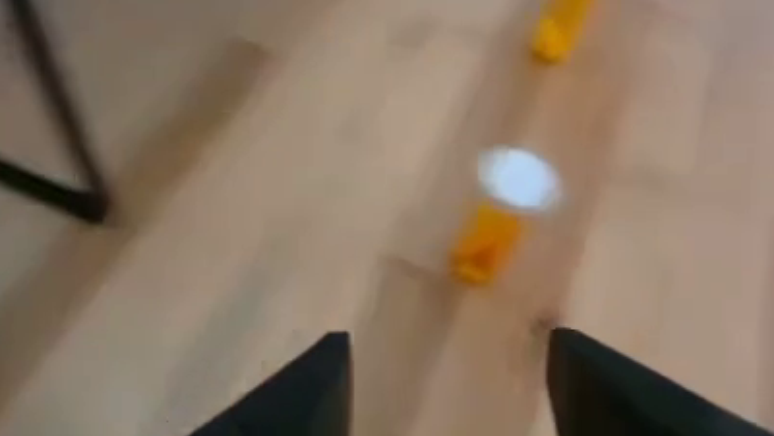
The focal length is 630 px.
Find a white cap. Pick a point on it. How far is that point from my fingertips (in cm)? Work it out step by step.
Where the fingertips would meet: pixel (449, 360), depth ≈ 11.0 cm
White cap: pixel (521, 183), depth ≈ 22.3 cm
Forward = object depth − fingertip depth = 22.3 − 11.0 = 11.3 cm
Right of the fingertips ≈ 3.6 cm
Down from the fingertips ≈ -4.3 cm
Distance = √(forward² + right² + down²) = √(11.3² + 3.6² + (-4.3)²) = 12.6 cm
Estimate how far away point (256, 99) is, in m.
0.305
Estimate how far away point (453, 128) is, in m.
0.316
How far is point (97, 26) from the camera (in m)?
0.315
